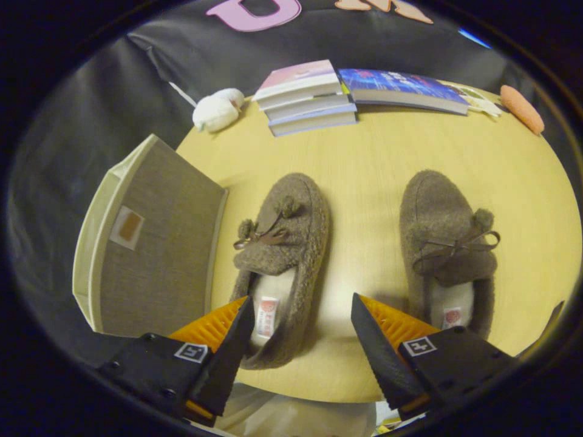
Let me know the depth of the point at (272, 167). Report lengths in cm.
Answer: 32.9 cm from the camera.
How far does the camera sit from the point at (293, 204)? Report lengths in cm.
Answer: About 17.5 cm from the camera.
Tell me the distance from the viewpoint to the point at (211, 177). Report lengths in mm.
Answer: That's 390 mm.
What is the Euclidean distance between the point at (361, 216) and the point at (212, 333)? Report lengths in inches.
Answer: About 8.3 in, straight-line.
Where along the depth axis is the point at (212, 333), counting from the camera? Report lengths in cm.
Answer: Somewhere near 8.4 cm.
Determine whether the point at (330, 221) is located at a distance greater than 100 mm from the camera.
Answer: yes
